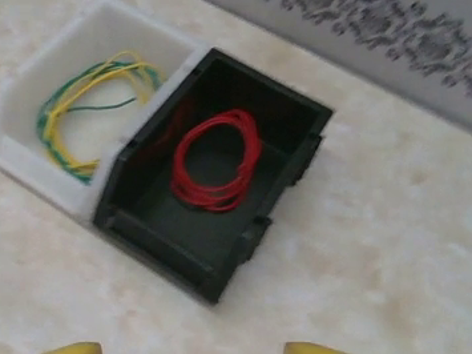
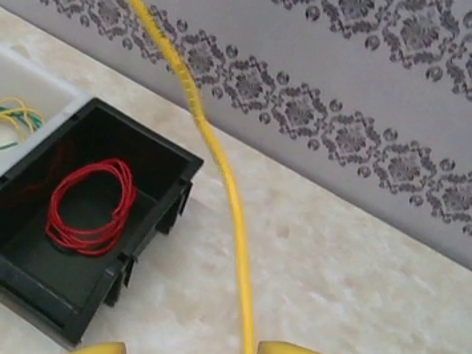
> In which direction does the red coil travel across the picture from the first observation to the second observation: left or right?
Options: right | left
left
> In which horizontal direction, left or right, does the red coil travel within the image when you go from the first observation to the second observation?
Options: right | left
left
